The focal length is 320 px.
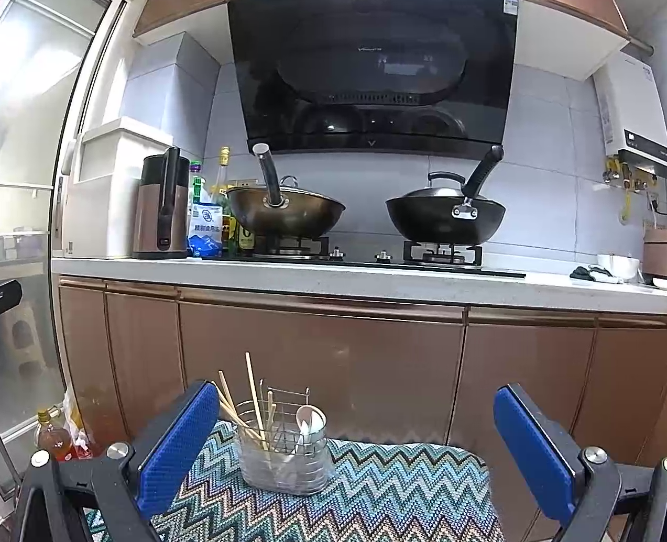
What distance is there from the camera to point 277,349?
591 millimetres

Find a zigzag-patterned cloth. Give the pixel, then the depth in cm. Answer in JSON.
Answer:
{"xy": [350, 510], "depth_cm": 38.2}

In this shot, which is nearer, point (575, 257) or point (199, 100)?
point (575, 257)

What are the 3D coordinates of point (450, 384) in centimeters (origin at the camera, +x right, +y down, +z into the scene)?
(21.3, 20.8, 54.0)

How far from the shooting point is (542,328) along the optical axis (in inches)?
19.64

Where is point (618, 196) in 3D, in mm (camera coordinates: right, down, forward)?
(1145, -331, 907)

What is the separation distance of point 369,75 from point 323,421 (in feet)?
2.718

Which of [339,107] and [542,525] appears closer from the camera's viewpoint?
[542,525]

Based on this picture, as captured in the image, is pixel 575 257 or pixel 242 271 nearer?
pixel 242 271

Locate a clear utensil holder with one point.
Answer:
(285, 457)

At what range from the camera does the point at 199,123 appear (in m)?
1.135

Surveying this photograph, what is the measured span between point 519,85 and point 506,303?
1.015 metres

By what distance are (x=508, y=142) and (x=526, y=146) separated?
0.076 m

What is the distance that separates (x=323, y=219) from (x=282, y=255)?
0.463 feet

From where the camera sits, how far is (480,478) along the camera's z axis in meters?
0.415

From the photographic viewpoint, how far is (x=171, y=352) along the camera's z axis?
64.3 centimetres

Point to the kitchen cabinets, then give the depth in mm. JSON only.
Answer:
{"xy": [324, 363], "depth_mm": 577}

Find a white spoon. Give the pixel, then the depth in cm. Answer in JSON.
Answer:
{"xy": [311, 421], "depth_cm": 41.2}

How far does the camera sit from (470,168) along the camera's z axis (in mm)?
1033

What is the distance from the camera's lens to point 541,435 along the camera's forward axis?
73 mm

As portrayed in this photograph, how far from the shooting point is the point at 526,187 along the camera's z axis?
3.271ft
